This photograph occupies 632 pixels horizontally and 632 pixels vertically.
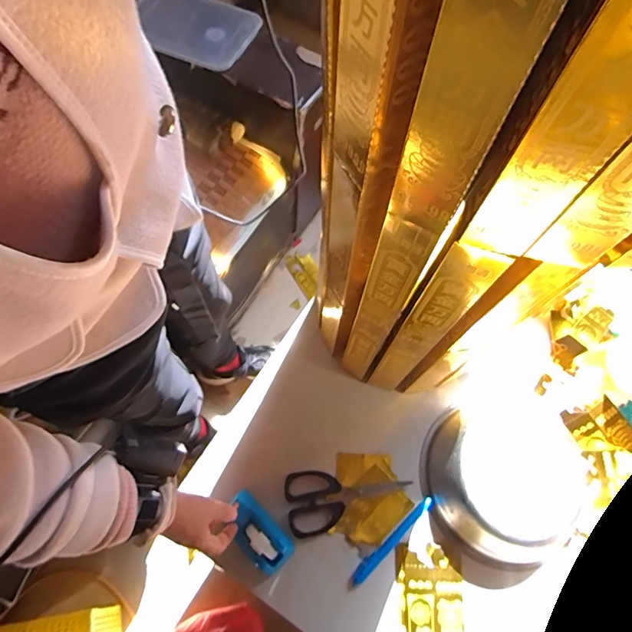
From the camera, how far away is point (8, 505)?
0.332 m

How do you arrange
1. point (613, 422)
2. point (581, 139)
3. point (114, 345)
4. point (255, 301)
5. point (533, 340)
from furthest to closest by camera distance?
1. point (255, 301)
2. point (533, 340)
3. point (613, 422)
4. point (114, 345)
5. point (581, 139)

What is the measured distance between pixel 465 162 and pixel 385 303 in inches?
8.81

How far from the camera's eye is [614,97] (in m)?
0.179

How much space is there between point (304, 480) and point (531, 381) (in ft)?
1.341

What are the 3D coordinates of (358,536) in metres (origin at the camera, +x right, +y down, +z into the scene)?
(0.062, 0.319, 0.636)

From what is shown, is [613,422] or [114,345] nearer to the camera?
[114,345]

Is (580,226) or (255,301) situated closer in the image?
(580,226)

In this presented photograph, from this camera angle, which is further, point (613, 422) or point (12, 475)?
point (613, 422)

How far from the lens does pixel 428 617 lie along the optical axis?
611 millimetres

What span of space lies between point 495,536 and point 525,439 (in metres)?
0.162

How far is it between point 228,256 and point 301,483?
0.617m

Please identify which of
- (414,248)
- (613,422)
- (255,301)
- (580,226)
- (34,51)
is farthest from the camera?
(255,301)

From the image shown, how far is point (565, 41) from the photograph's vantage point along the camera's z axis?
180 millimetres

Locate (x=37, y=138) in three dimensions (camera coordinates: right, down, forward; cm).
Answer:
(-13.1, -8.4, 20.7)

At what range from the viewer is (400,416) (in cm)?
71.0

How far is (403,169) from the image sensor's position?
0.270 metres

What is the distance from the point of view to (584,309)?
2.619ft

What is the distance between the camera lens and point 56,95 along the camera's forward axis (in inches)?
7.85

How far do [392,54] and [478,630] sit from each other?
0.715 metres

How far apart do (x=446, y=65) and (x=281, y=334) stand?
1146mm

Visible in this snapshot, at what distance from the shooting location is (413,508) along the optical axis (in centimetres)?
66.2

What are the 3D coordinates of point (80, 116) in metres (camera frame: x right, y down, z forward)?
(-0.114, -0.097, 0.213)
